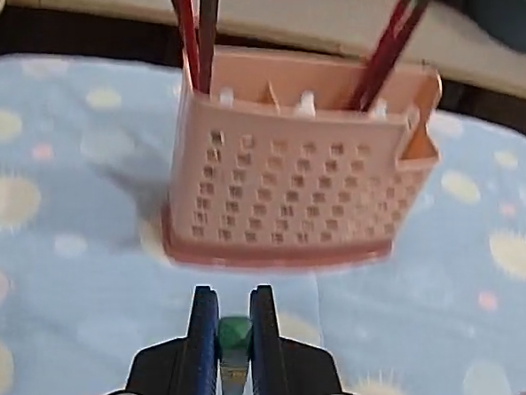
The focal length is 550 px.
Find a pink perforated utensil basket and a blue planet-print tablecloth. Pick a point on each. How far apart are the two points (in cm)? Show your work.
Pink perforated utensil basket: at (294, 178), depth ≈ 35.4 cm
Blue planet-print tablecloth: at (19, 276), depth ≈ 35.6 cm
Gap across the image ≈ 20.2 cm
Depth gap = 35.6 − 35.4 = 0.2 cm
Straight-line distance = √(gap across the image² + depth gap²) = √(20.2² + 0.2²) = 20.2 cm
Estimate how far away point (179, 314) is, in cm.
36.2
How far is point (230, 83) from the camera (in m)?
0.366
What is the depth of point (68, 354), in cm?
32.1
